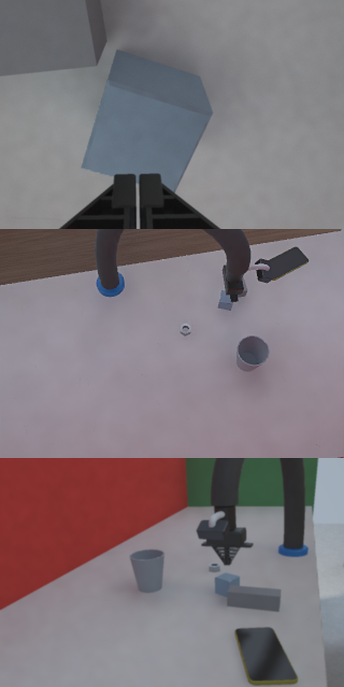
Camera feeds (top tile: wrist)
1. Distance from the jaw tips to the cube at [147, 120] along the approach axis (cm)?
3.2 cm
